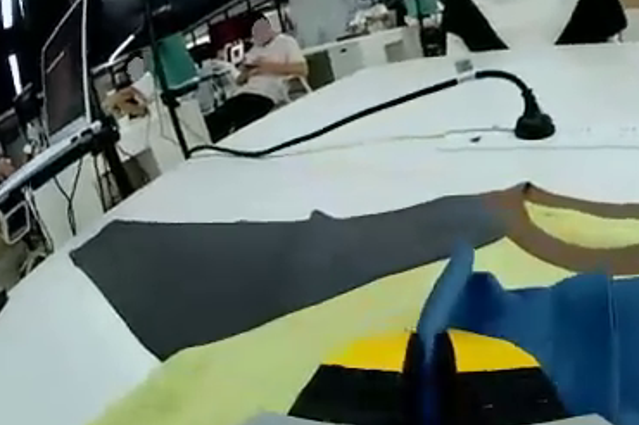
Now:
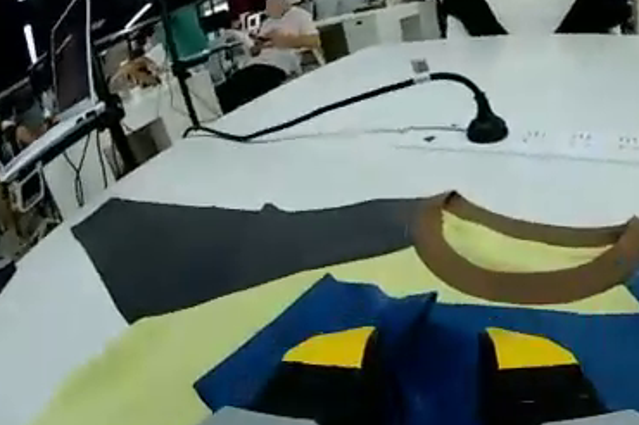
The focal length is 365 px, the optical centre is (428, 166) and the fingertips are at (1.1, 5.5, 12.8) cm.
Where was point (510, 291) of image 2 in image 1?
[619, 263]
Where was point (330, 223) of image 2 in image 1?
[401, 224]
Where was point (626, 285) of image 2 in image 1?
out of view
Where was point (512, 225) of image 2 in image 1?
[599, 207]
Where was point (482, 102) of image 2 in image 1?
[529, 99]
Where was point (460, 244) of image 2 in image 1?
[555, 229]
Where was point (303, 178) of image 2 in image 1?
[340, 187]
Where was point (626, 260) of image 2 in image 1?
out of view
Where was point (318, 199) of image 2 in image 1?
[369, 205]
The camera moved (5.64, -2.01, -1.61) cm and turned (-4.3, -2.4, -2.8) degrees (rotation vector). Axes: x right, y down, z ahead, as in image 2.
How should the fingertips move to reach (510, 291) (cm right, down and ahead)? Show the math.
Same point in image 1: (619, 263)
Lens distortion: too large to triangulate
Depth by eye ≈ 16.3 cm
Right of the camera ≈ 3.9 cm
Down from the camera ≈ 5.9 cm
From the fingertips = (right, down, depth) − fingertips = (3.9, 5.9, 16.3) − (1.1, 5.5, 12.8) = (2.8, 0.4, 3.5) cm
If I closed now, would that point be between the fingertips? no
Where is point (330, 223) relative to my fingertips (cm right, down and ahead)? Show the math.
Same point in image 1: (401, 224)
Lens distortion: small
Without the rotation = (401, 224) rotated by (4.3, 2.4, 2.8) degrees = (414, 195)
Disparity in x = 414 − 330 = 84 px
Pixels from centre = 414 − 428 = -14 px
Depth = (focal length × move right − pixels from centre × move ahead) ÷ disparity = (365 × 5.64 − (-14) × (-1.61)) ÷ 84 = (2058.6 − 22.54) ÷ 84 = 2036.06 ÷ 84 = 24.2 cm
Right of the camera ≈ -6.7 cm
Down from the camera ≈ 3.9 cm
From the fingertips = (right, down, depth) − fingertips = (-6.7, 3.9, 24.2) − (1.1, 5.5, 12.8) = (-7.8, -1.6, 11.4) cm
If I closed now, would that point be between the fingertips? no
